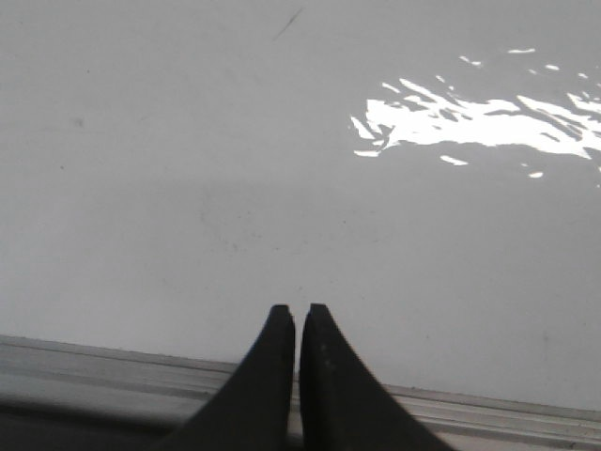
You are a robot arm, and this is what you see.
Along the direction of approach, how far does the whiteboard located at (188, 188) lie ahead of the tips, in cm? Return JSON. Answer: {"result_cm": 5.7}
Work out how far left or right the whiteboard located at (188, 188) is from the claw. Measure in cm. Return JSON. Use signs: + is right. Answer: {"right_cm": -3.8}
